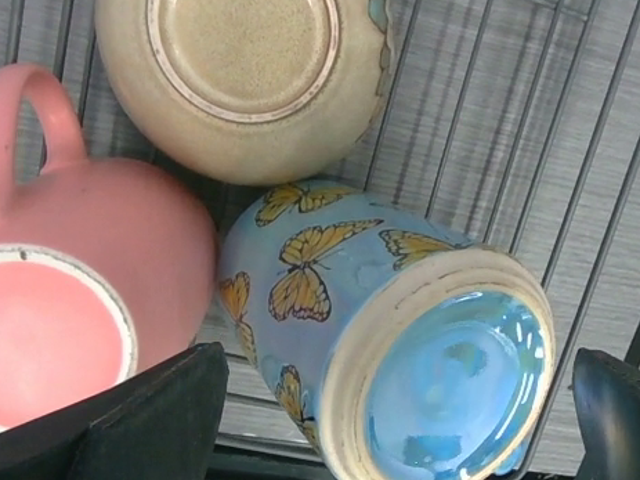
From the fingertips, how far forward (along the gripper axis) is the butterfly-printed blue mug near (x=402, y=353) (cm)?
0.6 cm.

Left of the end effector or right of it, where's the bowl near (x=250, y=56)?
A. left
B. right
A

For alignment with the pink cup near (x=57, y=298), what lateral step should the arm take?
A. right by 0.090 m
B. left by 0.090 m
B

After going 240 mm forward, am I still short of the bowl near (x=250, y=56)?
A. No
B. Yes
A

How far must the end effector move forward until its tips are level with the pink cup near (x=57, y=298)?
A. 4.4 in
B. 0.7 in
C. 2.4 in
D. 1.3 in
B

